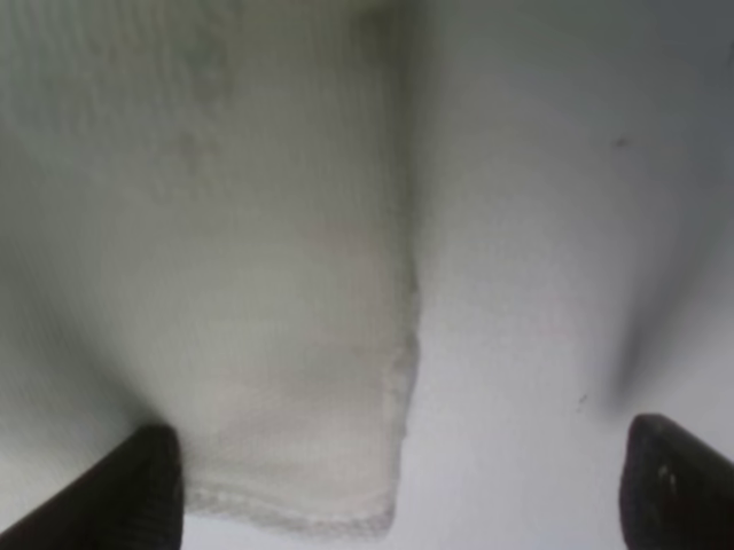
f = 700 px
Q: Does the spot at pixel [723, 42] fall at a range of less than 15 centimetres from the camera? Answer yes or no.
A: Yes.
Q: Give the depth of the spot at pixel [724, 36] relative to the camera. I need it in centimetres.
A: About 8.6 centimetres.
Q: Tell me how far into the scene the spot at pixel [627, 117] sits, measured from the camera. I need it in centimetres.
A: It's about 9.1 centimetres away.
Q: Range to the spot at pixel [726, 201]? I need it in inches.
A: Around 3.9 inches.
